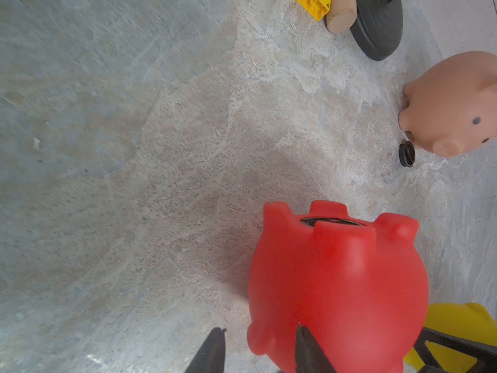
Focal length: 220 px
Flicking between left and right images of a stereo camera here, which would appear to jump more: the red piggy bank or the beige roll?
A: the beige roll B: the red piggy bank
B
If this photo were rotated 180 degrees, which would then sit nearer the bottom edge, the red piggy bank or the beige roll?
A: the beige roll B: the red piggy bank
A
With only the camera's flash lighting them and equally reflective surfaces, which should I tell someone will look brighter, the red piggy bank or the beige roll?
A: the red piggy bank B: the beige roll
A
Ranked by vertical place in the image, with rank 1 nearest the top edge, which of the beige roll or the red piggy bank has the higher-numbered rank?
A: the red piggy bank B: the beige roll
A
If the gripper swept sideways toward the beige roll, which of its sides, right or left, would the gripper reach first, as seen from the camera?
A: right B: left
B
